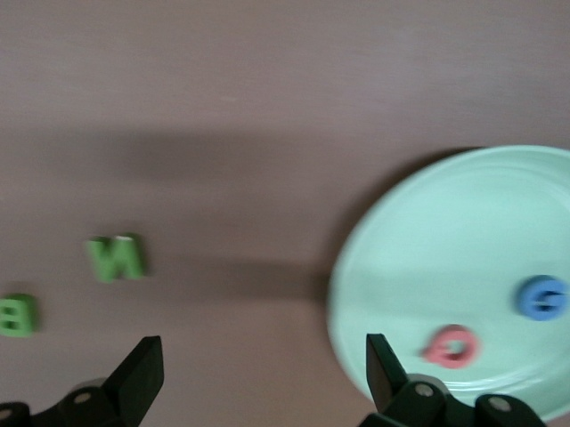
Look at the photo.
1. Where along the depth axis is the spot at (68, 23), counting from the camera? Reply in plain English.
It's about 199 millimetres away.
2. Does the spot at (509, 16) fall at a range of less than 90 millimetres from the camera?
no
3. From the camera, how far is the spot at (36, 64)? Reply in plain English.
The spot at (36, 64) sits about 206 millimetres away.
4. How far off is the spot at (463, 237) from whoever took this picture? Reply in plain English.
The camera is 223 millimetres from the spot at (463, 237).
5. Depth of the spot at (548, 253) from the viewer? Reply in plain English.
The depth is 224 millimetres.
